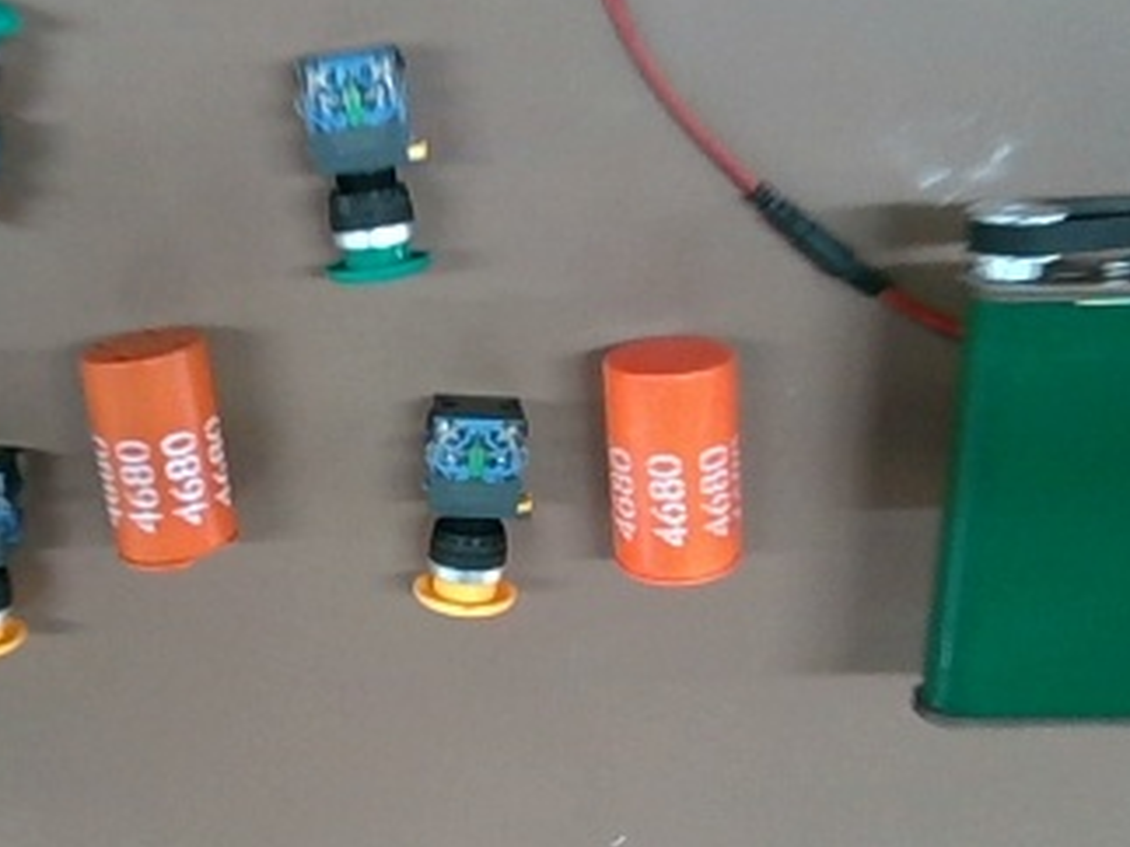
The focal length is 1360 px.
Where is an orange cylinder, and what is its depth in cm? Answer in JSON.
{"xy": [148, 386], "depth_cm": 47.2}
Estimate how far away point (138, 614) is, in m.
0.549
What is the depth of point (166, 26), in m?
0.471
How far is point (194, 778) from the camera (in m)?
0.573
